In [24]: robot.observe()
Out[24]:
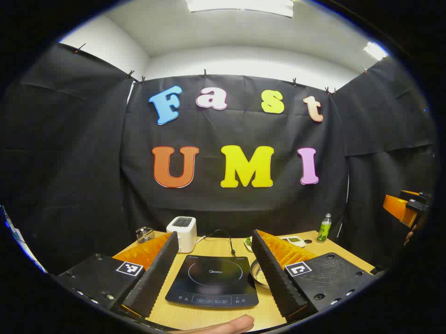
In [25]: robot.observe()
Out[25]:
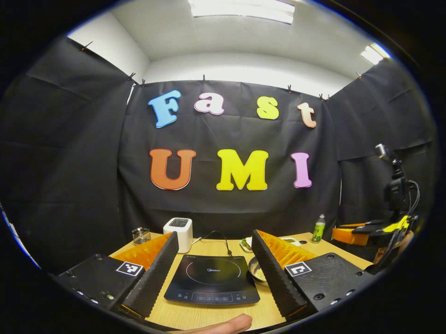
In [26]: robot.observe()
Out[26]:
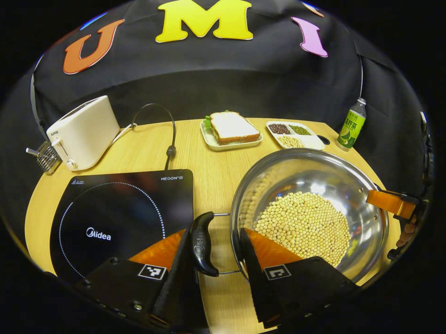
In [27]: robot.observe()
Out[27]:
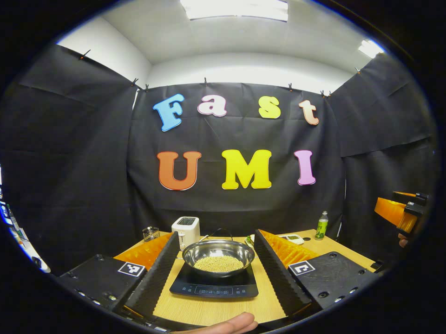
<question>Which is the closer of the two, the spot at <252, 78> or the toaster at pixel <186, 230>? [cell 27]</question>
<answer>The toaster at pixel <186, 230>.</answer>
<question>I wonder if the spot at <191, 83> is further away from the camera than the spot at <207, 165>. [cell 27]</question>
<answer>Yes.</answer>
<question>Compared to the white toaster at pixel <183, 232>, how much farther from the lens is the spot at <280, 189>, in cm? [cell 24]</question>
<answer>33.8 centimetres.</answer>
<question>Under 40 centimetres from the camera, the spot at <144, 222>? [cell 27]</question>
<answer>No.</answer>
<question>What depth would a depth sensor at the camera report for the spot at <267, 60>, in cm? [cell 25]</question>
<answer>147.1 centimetres.</answer>
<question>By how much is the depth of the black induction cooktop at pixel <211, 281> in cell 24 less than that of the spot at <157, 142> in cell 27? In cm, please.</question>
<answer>63.3 centimetres.</answer>
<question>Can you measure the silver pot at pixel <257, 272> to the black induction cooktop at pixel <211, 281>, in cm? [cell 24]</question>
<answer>16.1 centimetres.</answer>
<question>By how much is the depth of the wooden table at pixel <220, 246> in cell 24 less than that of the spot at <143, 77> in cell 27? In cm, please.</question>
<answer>73.5 centimetres.</answer>
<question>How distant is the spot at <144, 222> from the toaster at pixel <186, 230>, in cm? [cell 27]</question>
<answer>50.1 centimetres.</answer>
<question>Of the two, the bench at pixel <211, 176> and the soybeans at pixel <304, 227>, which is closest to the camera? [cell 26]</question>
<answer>The soybeans.</answer>
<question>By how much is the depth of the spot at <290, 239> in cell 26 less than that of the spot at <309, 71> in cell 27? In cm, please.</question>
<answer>110.0 centimetres.</answer>
